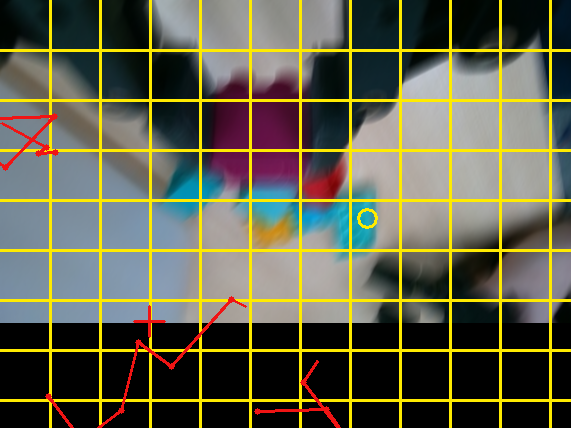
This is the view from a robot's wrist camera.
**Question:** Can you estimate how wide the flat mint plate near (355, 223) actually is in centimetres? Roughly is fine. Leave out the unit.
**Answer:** 3

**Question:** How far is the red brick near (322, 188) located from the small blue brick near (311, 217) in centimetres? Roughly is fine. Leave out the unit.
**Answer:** 5

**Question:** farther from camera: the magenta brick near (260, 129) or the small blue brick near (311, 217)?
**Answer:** small blue brick

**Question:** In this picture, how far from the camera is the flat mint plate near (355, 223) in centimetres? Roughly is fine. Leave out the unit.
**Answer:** 24

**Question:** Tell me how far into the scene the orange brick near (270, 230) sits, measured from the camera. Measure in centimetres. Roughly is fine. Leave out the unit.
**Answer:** 22

